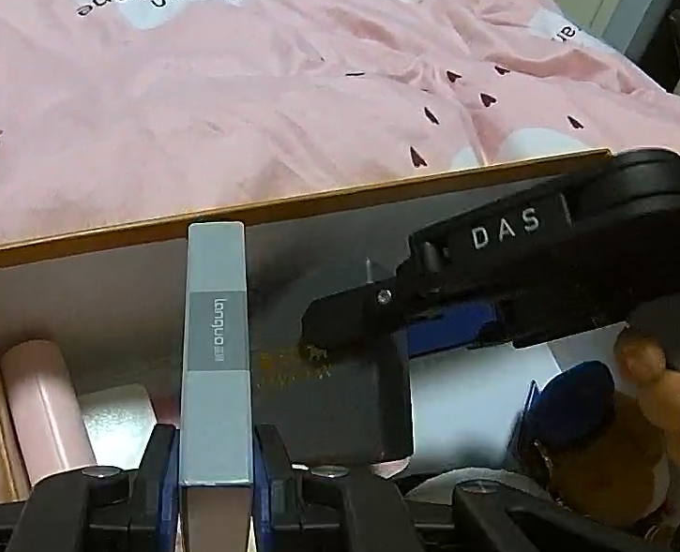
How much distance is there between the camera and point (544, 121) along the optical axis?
50.0 centimetres

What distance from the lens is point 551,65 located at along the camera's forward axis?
2.295 ft

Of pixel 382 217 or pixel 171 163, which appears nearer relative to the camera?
pixel 382 217

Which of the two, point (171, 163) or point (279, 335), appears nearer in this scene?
point (279, 335)

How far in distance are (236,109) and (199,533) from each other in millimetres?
317

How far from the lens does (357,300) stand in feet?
0.768

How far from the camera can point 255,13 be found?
570mm

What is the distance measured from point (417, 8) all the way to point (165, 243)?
589 millimetres

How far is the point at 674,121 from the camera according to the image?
54.0 cm

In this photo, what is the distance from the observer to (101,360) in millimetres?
292

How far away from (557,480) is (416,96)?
0.280 m

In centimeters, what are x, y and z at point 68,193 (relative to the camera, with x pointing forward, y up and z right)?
(33.0, 4.2, -13.4)

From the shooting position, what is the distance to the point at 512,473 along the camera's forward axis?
0.324 m

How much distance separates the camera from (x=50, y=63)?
0.466 m

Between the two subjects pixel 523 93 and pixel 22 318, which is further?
pixel 523 93

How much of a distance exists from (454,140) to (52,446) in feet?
1.070

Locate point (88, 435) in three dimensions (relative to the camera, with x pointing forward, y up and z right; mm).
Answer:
(261, -64, -99)

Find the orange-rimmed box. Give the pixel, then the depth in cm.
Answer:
(67, 241), 22.4 cm
